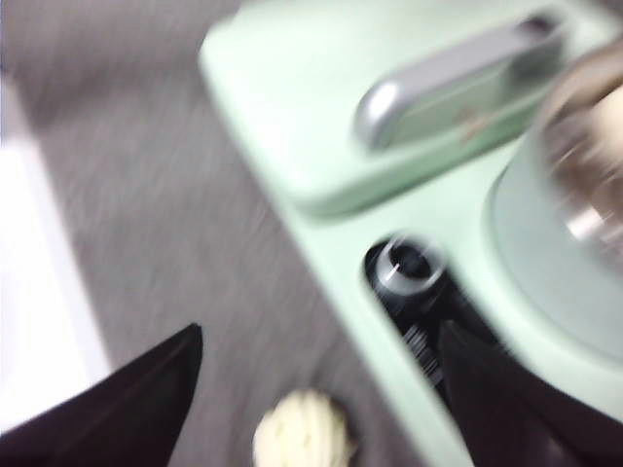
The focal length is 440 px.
From the camera, how far is the spot at (91, 434)? Roughly is fine. Use a full sentence.
Answer: The distance from the camera to the spot at (91, 434) is 73 millimetres.
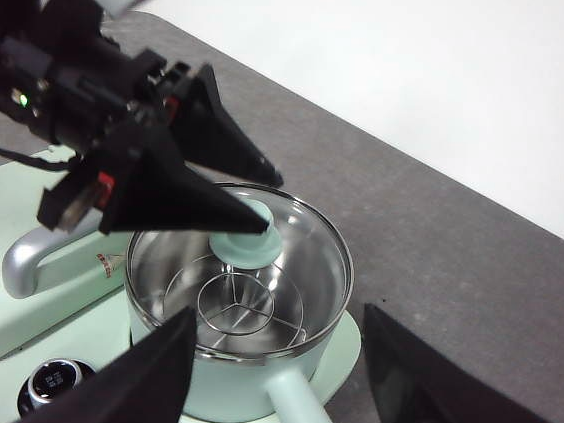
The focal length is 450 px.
From the camera, how far is the spot at (390, 200)? Roughly is fine. Use a full sentence.
Answer: The distance from the camera to the spot at (390, 200) is 637 millimetres.
